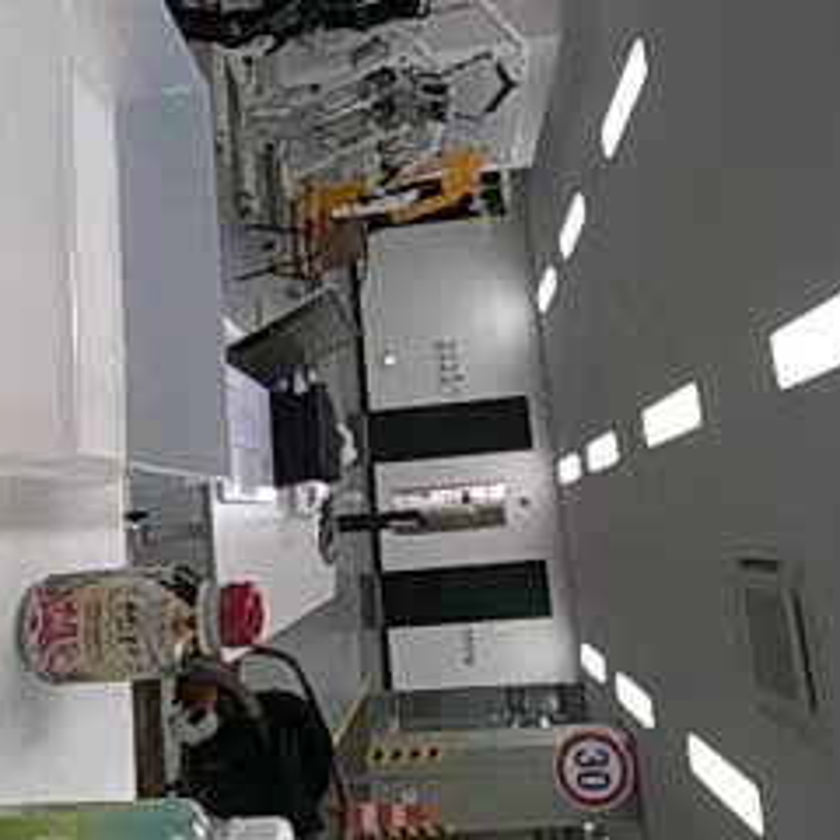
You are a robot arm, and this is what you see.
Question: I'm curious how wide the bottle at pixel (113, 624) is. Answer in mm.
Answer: Around 58 mm across.

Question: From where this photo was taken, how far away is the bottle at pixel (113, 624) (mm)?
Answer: Somewhere near 423 mm.

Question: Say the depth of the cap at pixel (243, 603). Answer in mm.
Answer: 443 mm from the camera.

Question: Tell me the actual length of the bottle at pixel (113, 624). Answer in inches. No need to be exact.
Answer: It comes to about 5 in.

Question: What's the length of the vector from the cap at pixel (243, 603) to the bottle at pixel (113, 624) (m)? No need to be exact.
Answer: Estimated: 0.07 m.

